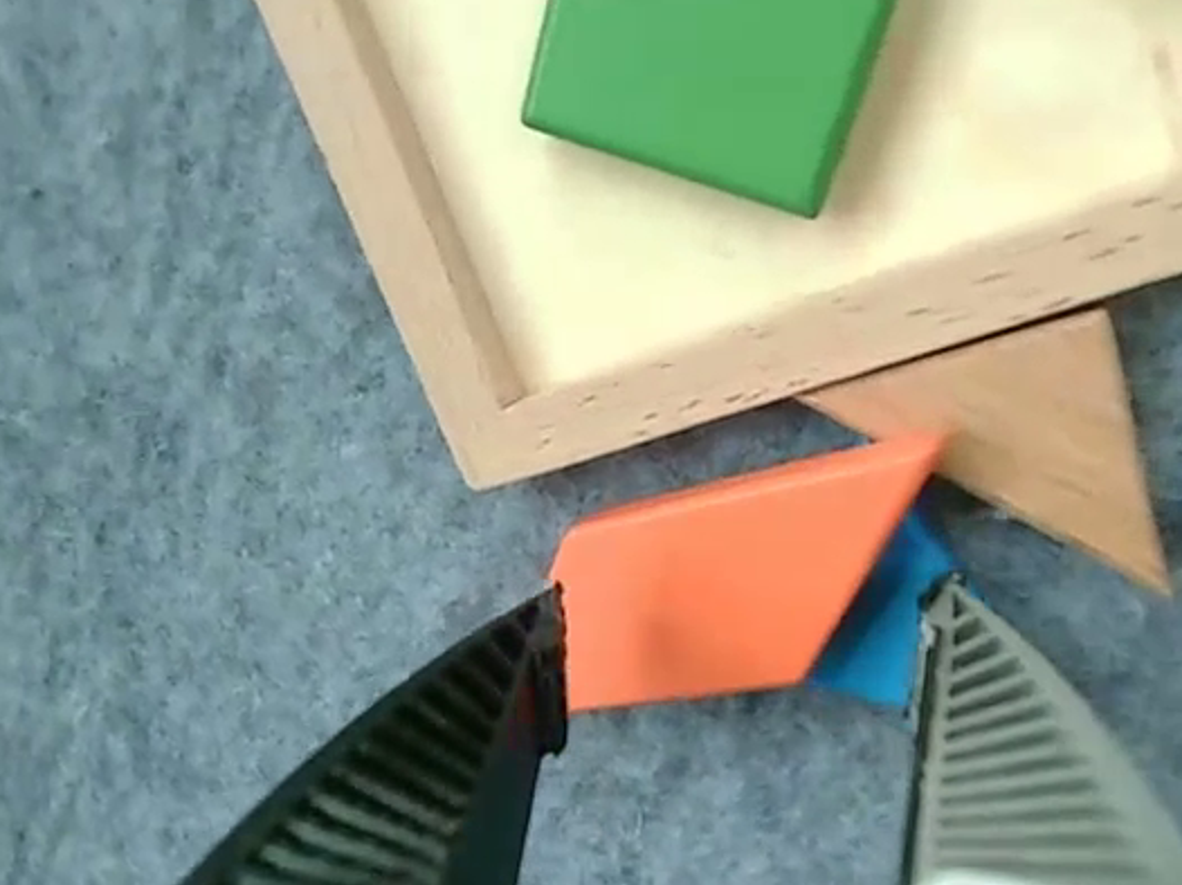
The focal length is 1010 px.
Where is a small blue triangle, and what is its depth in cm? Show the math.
Pixel: (888, 634)
Edges: (857, 697), (919, 510)
Size in the image = √((919 - 857)² + (697 - 510)²) = 197 px
True size ≈ 2.5 cm
Depth = focal length × true size / size in the image = 1010 × 2.5 / 197 = 12.8 cm
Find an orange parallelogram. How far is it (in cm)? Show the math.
Pixel: (738, 573)
Edges: (734, 477), (785, 687)
Size in the image = √((785 - 734)² + (687 - 477)²) = 216 px
True size ≈ 2.5 cm
Depth = focal length × true size / size in the image = 1010 × 2.5 / 216 = 11.7 cm
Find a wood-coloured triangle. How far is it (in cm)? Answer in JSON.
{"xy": [1030, 416], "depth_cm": 11.2}
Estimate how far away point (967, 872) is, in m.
0.078
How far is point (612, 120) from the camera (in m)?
0.111
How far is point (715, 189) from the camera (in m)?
0.119
